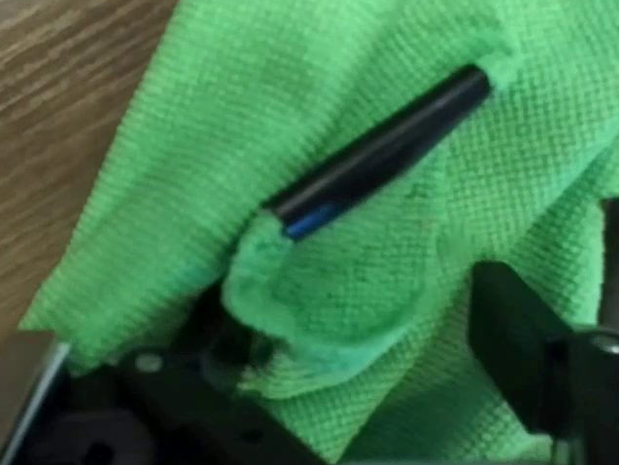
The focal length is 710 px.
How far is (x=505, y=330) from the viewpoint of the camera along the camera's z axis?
0.144m

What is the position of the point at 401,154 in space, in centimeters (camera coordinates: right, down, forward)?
(1.8, -1.5, 14.1)

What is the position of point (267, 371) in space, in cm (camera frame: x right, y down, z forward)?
(-0.9, 2.9, 14.9)

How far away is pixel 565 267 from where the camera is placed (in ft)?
0.525

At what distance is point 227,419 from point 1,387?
1.47 inches

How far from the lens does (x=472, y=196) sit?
15.7 centimetres

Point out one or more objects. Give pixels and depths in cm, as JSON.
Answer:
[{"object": "green cloth", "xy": [243, 73], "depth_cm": 14.0}]

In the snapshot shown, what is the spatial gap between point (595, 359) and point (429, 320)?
4.3 cm

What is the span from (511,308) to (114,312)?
0.254 ft

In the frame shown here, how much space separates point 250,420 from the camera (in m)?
0.095

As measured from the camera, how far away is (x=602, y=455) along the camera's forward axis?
93 mm

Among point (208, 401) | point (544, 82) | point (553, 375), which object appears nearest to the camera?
point (208, 401)

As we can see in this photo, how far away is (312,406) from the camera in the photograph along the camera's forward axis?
0.156 metres

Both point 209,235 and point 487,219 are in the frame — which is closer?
point 209,235

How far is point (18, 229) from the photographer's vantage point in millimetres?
152

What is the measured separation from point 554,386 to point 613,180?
5.5 cm

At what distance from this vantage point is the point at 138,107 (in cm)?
14.1

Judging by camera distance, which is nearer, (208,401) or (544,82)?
(208,401)
